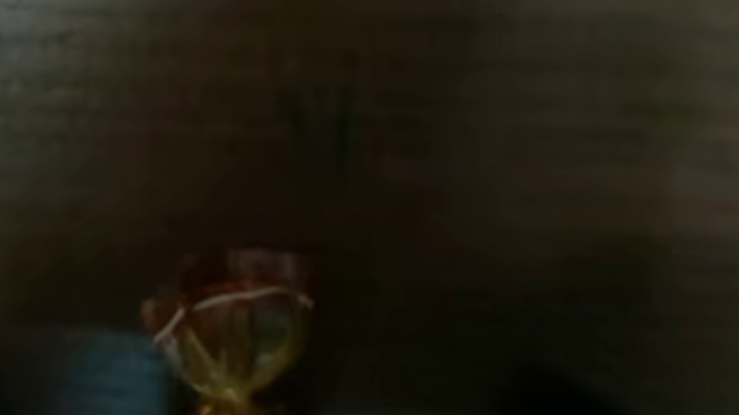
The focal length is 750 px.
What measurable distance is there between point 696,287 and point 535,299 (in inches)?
0.74

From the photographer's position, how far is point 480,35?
8.1cm

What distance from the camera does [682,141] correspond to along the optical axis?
0.089 metres

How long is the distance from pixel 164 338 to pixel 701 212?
2.46 inches

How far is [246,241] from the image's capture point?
0.087 meters

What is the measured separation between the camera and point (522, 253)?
0.300 ft

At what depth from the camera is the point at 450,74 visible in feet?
0.271

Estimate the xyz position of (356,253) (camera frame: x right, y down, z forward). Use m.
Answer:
(-0.002, 0.005, 0.089)

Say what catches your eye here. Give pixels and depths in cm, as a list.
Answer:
- gold-wrapped candy (228, 404): 8.2 cm

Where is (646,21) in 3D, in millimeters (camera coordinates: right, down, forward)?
(29, -20, 83)

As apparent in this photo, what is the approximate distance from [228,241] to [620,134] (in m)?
0.045

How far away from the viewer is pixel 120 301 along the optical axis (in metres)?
0.088

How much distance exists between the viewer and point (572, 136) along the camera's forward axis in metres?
0.087

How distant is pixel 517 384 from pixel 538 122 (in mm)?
33

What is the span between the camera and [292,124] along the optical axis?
82mm
